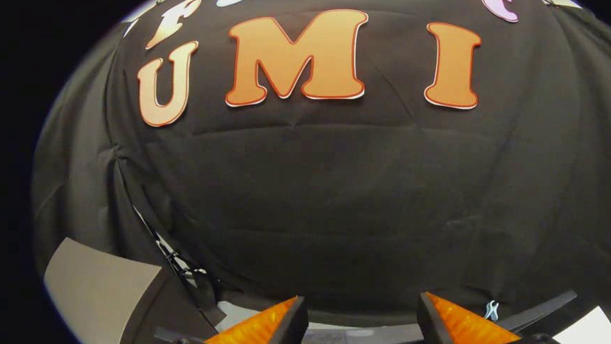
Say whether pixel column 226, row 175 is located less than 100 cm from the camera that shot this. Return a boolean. True
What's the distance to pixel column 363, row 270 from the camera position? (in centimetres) Maybe 73.3 cm.
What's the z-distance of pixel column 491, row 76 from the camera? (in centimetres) Somewhere near 45.9 cm.
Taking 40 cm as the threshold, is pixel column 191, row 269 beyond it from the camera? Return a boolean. True
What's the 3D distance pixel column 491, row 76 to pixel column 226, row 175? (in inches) About 35.2 in, straight-line.
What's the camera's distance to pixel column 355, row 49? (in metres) Roughly 0.514 m.
